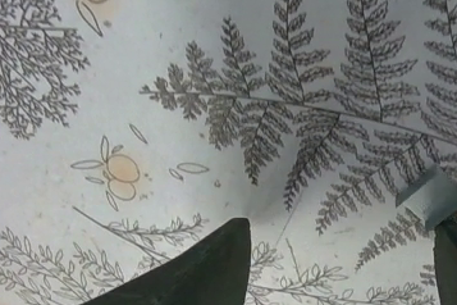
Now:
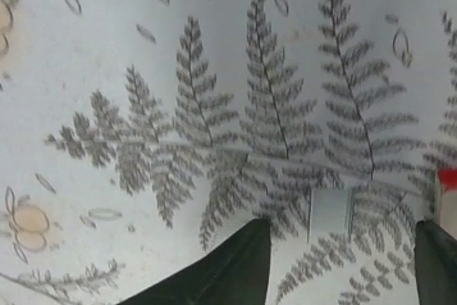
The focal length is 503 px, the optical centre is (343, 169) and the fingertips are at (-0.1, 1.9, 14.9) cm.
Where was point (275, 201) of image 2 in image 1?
[364, 165]
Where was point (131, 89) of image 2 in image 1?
[226, 40]
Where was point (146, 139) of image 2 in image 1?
[238, 93]
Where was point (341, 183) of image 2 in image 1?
[435, 150]
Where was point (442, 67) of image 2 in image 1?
out of view
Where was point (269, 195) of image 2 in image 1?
[358, 158]
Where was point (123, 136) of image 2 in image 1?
[215, 89]
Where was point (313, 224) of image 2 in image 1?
[401, 191]
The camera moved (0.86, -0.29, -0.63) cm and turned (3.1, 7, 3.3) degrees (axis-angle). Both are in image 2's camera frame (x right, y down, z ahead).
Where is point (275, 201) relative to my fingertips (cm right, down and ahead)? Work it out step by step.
In image 1: (364, 165)
Lens distortion: small
With the camera's turn undone = (364, 165) rotated by (-3.1, -7, -3.3) degrees = (303, 193)
Parallax in x = 303 - 275 = 28 px
Pixels from centre = 303 - 343 = -40 px
Depth = (focal length * move right - pixels from centre * move ahead) / parallax = (503 * 0.86 - (-40) * (-0.63)) / 28 = (432.58 - 25.2) / 28 = 407.38 / 28 = 14.5 cm
Right of the camera = (x - centre x) * depth / focal length = (275 - 343) * 14.5 / 503 = -2.0 cm
Down from the camera = (y - centre y) * depth / focal length = (201 - 169) * 14.5 / 503 = 0.9 cm
From the fingertips = (right, down, depth) - fingertips = (-2.0, 0.9, 14.5) - (-0.1, 1.9, 14.9) = (-1.9, -1.0, -0.4) cm
Between the fingers? yes
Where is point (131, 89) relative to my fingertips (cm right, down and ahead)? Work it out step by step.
In image 1: (226, 40)
Lens distortion: small
With the camera's turn undone = (226, 40) rotated by (-3.1, -7, -3.3) degrees = (154, 73)
Parallax in x = 154 - 131 = 23 px
Pixels from centre = 154 - 343 = -189 px
Depth = (focal length * move right - pixels from centre * move ahead) / parallax = (503 * 0.86 - (-189) * (-0.63)) / 23 = (432.58 - 119.07) / 23 = 313.51 / 23 = 13.6 cm
Right of the camera = (x - centre x) * depth / focal length = (131 - 343) * 13.6 / 503 = -5.7 cm
Down from the camera = (y - centre y) * depth / focal length = (89 - 169) * 13.6 / 503 = -2.2 cm
From the fingertips = (right, down, depth) - fingertips = (-5.7, -2.2, 13.6) - (-0.1, 1.9, 14.9) = (-5.6, -4.1, -1.3) cm
Between the fingers? no
